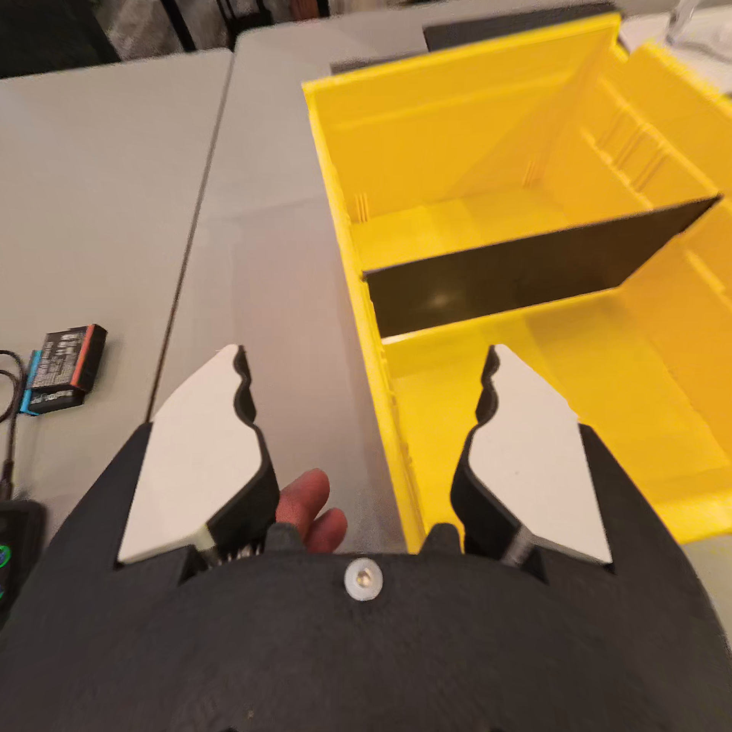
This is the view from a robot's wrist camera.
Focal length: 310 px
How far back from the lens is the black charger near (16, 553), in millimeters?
Around 192 millimeters.
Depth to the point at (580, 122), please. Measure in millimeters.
About 233 millimeters from the camera.
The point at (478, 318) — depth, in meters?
It's 0.232 meters away.
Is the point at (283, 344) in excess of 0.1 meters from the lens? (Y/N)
Y
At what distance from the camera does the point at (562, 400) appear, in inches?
About 3.6 inches.
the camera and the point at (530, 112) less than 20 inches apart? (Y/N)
Y
